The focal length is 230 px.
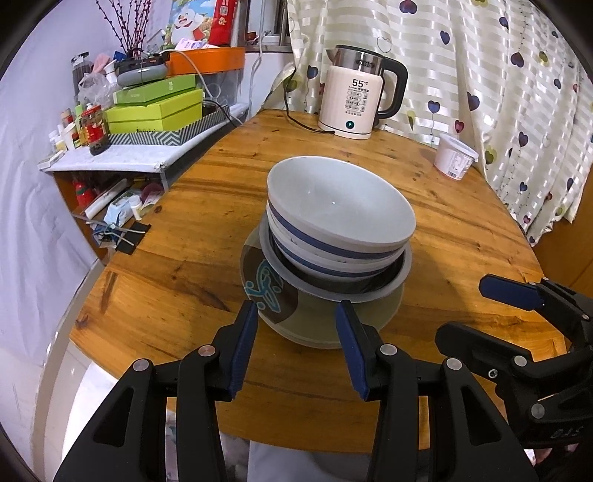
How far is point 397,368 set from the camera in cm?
6.6

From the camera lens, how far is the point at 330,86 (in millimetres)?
441

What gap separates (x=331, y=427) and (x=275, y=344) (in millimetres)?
85

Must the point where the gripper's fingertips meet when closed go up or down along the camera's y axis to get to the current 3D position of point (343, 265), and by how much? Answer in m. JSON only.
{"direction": "up", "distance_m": 0.025}

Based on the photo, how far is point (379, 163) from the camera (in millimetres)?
425

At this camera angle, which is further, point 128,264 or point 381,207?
point 128,264

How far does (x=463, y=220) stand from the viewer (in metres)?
0.34

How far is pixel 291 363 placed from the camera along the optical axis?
16.9cm

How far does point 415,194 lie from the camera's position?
0.36 m

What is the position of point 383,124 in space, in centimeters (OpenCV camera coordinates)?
(28.2, -39.4, 60.4)

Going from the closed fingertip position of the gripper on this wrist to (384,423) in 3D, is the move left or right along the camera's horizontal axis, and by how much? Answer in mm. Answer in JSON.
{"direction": "right", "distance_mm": 25}

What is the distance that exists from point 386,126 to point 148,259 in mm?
722

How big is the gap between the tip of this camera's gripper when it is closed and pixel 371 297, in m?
0.05

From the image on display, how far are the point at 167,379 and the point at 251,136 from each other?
487 millimetres

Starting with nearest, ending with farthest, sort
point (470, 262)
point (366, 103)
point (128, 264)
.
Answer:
point (128, 264) → point (470, 262) → point (366, 103)

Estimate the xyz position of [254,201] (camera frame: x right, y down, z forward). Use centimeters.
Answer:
(-5.4, -6.3, 29.8)

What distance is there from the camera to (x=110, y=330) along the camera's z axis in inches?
6.23

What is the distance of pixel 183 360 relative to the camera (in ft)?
0.23

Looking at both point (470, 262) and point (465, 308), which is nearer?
point (465, 308)

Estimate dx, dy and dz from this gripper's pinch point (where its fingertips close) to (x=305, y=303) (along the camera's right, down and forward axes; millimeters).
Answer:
(8, 9, 45)

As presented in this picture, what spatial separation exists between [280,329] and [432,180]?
1.522 ft

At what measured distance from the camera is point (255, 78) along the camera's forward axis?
2.033 ft

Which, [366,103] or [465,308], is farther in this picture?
[366,103]

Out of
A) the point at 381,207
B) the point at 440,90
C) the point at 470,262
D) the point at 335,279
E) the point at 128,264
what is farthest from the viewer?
the point at 440,90

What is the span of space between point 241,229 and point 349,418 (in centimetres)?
22.6

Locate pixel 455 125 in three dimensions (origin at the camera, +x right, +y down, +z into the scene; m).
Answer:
(0.560, -0.428, 0.561)

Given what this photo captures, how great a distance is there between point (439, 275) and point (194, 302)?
0.28 meters
